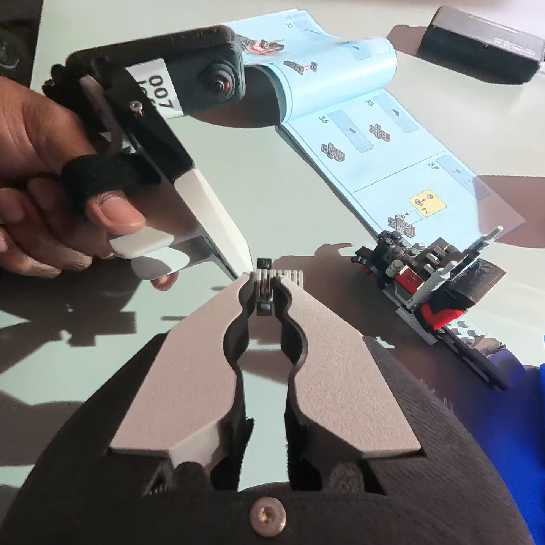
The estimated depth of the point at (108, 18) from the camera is 373 mm.
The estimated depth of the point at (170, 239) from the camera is 160 mm.
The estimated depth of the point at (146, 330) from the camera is 196 mm.
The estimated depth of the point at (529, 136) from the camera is 333 mm.
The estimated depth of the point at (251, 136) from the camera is 299 mm.
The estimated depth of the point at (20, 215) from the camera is 159 mm.
